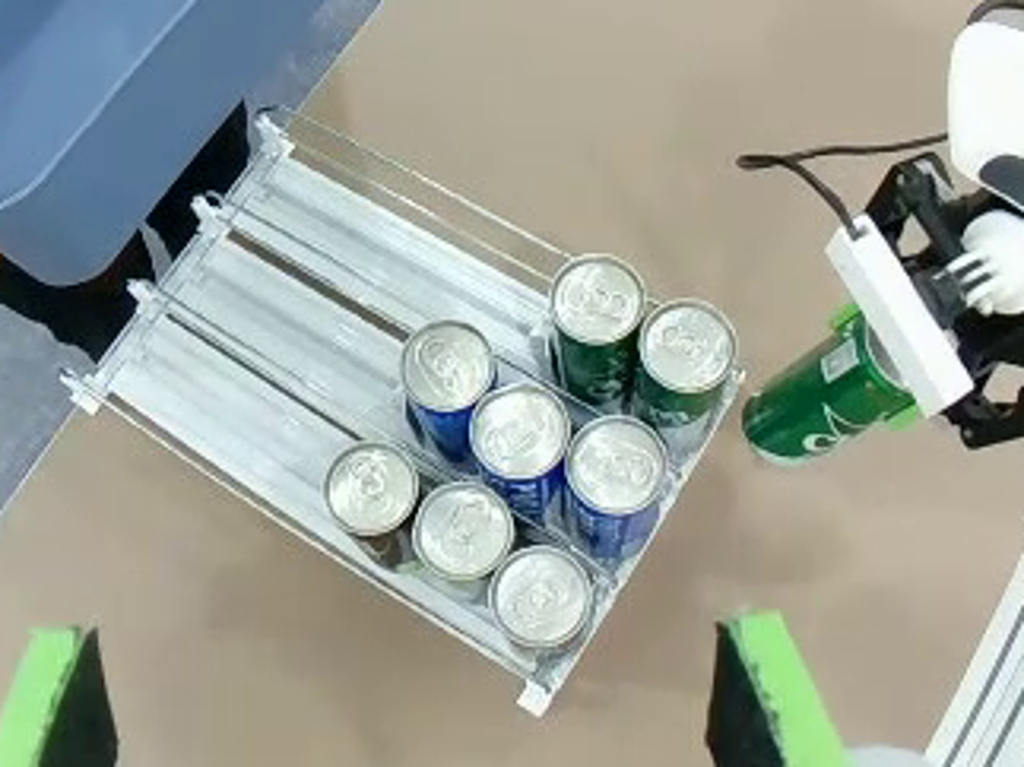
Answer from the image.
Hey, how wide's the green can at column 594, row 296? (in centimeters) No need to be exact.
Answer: The real-world width of the green can at column 594, row 296 is close to 4 cm.
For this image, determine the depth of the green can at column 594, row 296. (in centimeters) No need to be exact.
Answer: Relative to the camera, the green can at column 594, row 296 sits at a depth of 60 cm.
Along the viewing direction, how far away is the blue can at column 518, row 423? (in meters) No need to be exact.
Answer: Relative to the camera, the blue can at column 518, row 423 sits at a depth of 0.58 m.
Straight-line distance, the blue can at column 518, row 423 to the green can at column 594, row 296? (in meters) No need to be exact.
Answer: In the real scene, the blue can at column 518, row 423 and the green can at column 594, row 296 are separated by 0.08 m, point to point.
